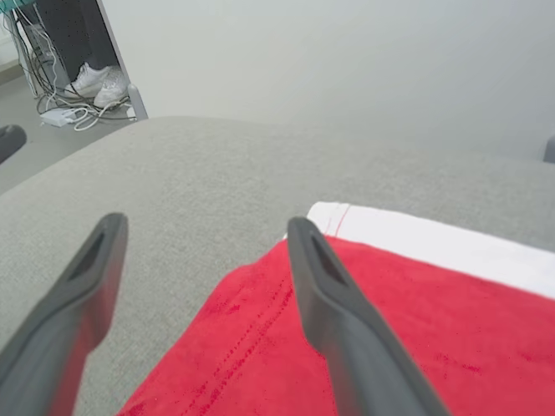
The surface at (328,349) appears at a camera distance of 8.3 centimetres.
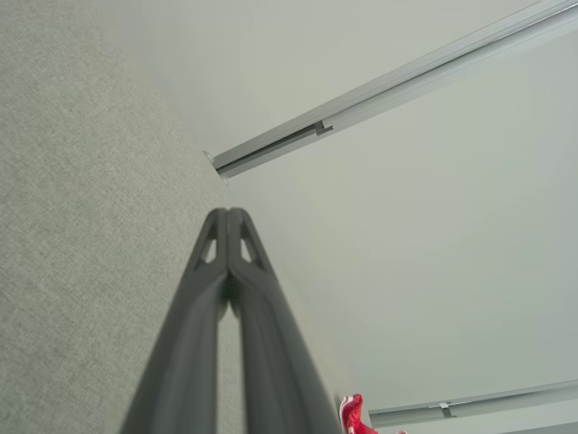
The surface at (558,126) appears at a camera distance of 69.3 centimetres.
